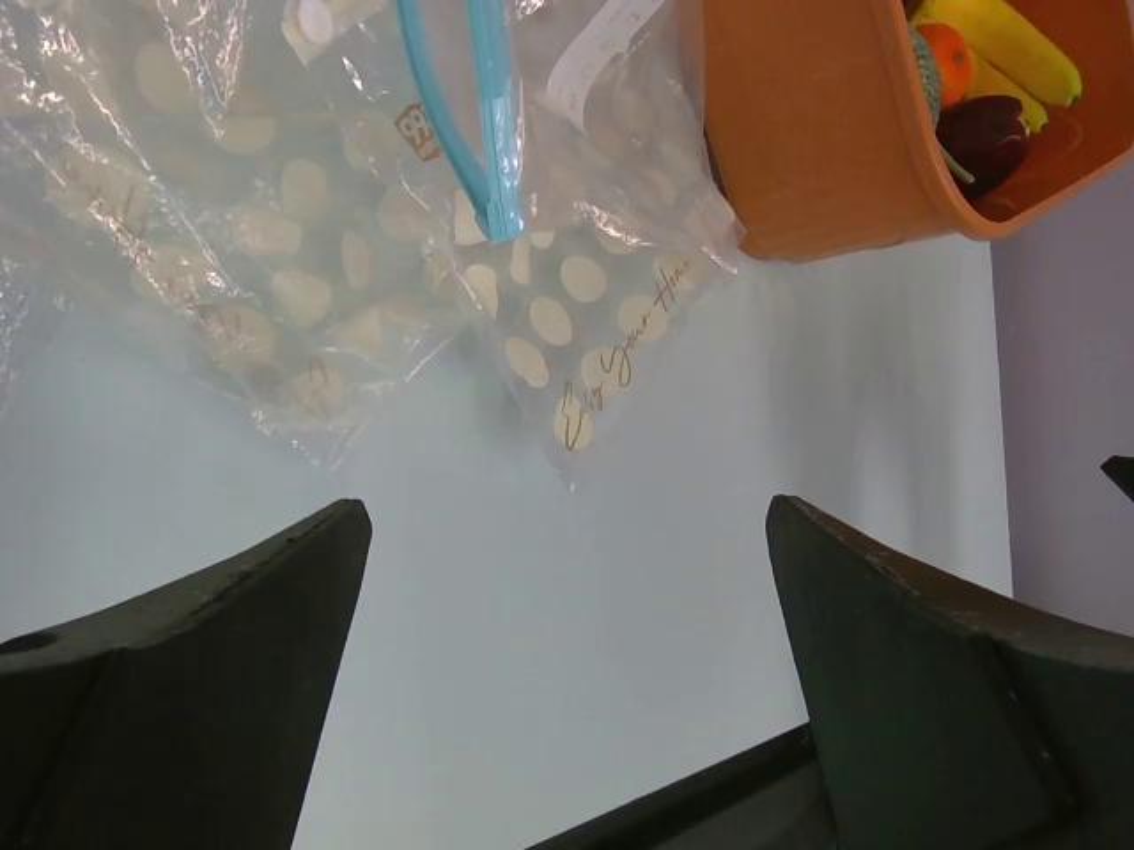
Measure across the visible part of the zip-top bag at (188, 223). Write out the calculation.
Physical size: about 13.7 cm
Edge pixels: (119, 328), (296, 61)
Size in pixels = sqrt((296 - 119)^2 + (328 - 61)^2) = 320 px
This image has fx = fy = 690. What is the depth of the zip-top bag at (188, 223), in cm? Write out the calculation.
Depth = focal length * physical size / size in pixels = 690 * 13.7 / 320 = 29.5 cm
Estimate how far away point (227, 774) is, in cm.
8.9
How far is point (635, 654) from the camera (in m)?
0.435
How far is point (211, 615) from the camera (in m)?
0.084
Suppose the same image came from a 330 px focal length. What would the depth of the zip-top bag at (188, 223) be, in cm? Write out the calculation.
Depth = focal length * physical size / size in pixels = 330 * 13.7 / 320 = 14.1 cm
